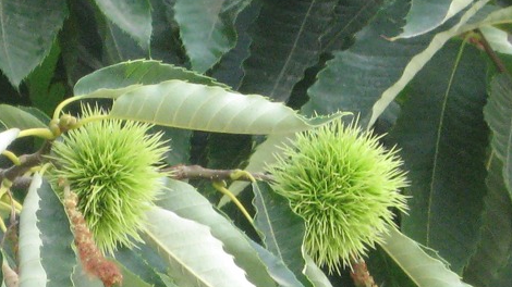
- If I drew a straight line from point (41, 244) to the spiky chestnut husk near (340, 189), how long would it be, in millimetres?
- Just about 136 millimetres.
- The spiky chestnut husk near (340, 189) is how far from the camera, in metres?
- 0.761 metres from the camera.
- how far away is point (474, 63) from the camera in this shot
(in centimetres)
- It's 96.7 centimetres away.
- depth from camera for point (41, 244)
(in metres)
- I'd say 0.665 metres.
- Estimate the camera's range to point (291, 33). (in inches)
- Its depth is about 37.5 inches.
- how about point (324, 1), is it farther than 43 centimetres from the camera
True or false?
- True
